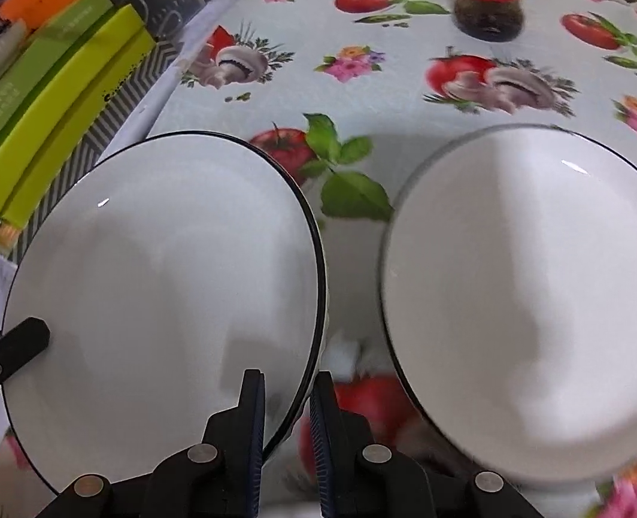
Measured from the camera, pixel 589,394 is 13.3 centimetres away.
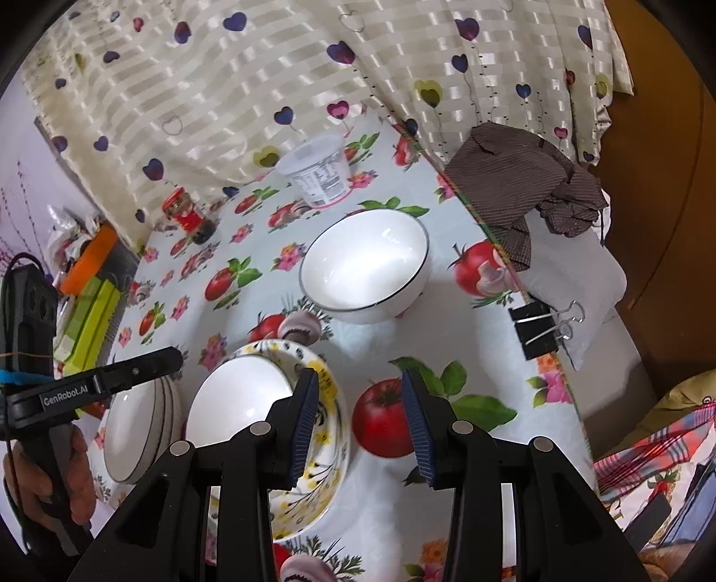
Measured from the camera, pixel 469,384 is 19.9 centimetres away.
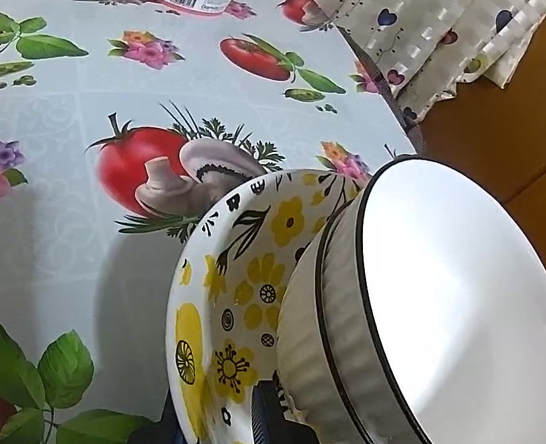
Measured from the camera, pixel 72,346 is 12.6 centimetres away.
